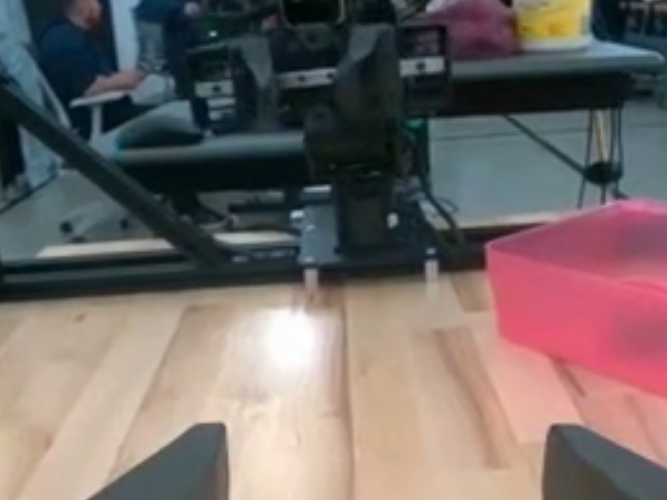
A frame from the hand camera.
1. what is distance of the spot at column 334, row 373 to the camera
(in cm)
roughly 56.5 centimeters
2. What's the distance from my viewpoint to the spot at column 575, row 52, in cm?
roughly 111.0 centimeters
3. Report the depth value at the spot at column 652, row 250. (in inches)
roughly 27.0 inches
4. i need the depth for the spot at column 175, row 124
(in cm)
roughly 117.2 centimeters
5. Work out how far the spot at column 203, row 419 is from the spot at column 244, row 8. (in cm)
roughly 28.6 centimeters
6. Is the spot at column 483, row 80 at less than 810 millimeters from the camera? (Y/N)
N
